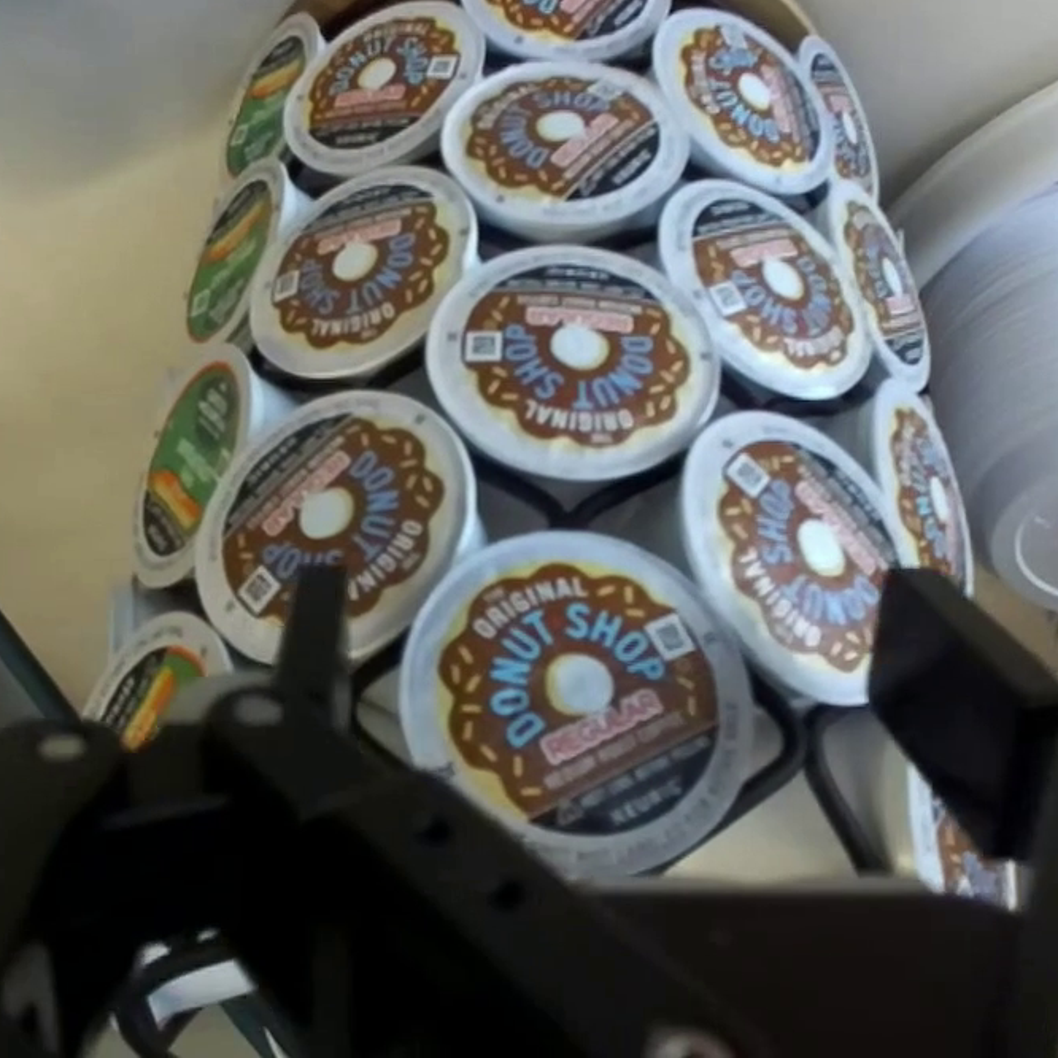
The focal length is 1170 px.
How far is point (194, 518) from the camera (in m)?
0.220
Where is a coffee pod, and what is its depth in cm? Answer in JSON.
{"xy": [572, 671], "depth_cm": 16.8}
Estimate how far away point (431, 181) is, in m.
0.233
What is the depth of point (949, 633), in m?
0.141
